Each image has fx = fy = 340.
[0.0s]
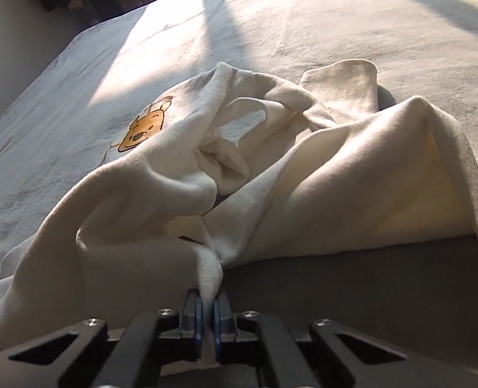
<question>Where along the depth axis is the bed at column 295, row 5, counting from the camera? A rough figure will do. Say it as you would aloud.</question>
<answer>twenty-one inches</answer>
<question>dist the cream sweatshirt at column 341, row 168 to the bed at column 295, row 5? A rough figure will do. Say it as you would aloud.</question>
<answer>twenty inches</answer>
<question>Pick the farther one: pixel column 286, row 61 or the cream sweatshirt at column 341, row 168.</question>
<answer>pixel column 286, row 61</answer>
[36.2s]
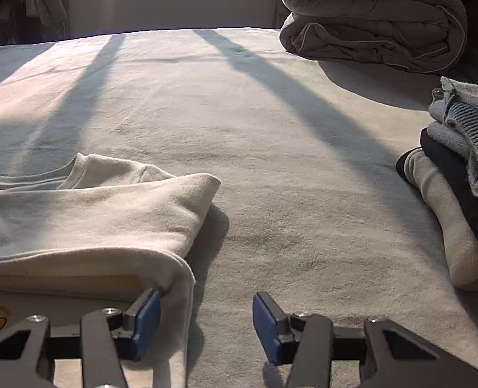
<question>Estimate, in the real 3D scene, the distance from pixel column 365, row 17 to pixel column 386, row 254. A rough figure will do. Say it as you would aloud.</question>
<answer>twenty-nine inches</answer>
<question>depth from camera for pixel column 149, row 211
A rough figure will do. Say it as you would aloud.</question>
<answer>nine inches</answer>
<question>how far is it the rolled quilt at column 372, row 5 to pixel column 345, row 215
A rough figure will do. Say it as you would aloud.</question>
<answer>twenty-eight inches</answer>
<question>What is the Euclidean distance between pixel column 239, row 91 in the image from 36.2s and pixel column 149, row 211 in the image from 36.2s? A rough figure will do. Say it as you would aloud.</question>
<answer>thirteen inches</answer>
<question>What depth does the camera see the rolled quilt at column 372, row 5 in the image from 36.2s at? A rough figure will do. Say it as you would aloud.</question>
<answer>twenty-eight inches</answer>
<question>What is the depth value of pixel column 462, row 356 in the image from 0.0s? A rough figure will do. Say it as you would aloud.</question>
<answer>five inches</answer>
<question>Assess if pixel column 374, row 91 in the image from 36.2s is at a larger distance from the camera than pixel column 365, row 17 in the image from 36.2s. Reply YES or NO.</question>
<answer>NO</answer>
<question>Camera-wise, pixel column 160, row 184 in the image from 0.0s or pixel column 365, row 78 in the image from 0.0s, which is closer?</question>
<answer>pixel column 160, row 184 in the image from 0.0s</answer>
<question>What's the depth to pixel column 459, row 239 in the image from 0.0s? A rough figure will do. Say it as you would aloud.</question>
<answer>seven inches</answer>
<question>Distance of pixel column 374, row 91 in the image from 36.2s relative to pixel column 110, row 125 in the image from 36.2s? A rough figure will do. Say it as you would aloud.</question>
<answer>seventeen inches</answer>
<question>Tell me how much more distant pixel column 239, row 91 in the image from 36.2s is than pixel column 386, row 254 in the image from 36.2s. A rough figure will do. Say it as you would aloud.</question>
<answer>eleven inches</answer>
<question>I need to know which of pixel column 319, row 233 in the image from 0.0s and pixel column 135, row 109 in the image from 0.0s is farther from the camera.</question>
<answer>pixel column 135, row 109 in the image from 0.0s</answer>
